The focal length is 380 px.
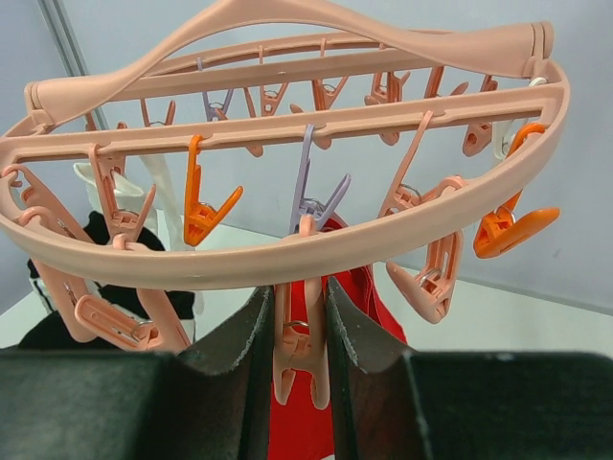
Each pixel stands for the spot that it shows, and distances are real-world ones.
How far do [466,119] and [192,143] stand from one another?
146 millimetres

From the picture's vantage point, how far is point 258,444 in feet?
0.22

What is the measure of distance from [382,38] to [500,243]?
0.15 m

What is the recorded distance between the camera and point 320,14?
229 mm

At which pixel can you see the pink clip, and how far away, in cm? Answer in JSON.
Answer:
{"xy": [311, 335], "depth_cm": 13.2}

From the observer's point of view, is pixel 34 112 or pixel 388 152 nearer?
pixel 34 112

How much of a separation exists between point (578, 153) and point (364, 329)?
2.022 ft

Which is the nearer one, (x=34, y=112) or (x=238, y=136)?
(x=238, y=136)

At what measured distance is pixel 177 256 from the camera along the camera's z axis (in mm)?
127

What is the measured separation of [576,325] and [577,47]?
17.44 inches

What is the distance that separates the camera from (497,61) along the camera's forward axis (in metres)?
0.23

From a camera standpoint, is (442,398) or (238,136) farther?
(238,136)

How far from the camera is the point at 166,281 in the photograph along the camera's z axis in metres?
0.13

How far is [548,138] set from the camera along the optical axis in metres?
0.15

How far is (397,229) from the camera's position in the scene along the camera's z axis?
128 millimetres

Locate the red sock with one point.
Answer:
(306, 425)

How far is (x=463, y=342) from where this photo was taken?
618 millimetres

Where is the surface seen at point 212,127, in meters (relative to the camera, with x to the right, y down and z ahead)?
(-0.051, -0.057, 0.208)

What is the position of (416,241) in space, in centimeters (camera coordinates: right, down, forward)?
(4.0, 0.4, 13.3)
